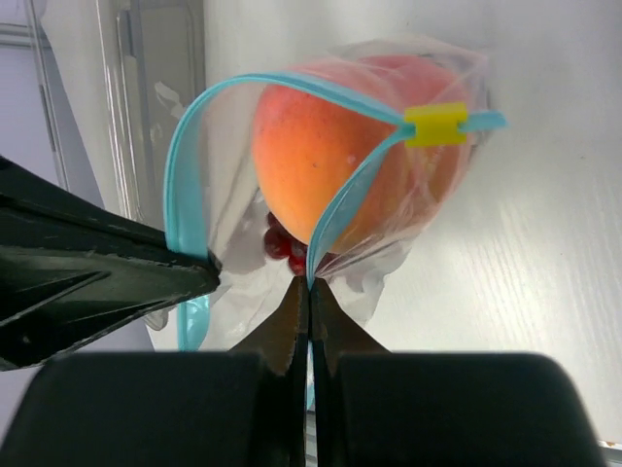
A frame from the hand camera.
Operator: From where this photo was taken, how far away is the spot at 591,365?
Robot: about 22.4 cm
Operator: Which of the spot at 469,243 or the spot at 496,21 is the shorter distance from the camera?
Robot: the spot at 496,21
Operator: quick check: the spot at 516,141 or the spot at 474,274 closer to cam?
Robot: the spot at 516,141
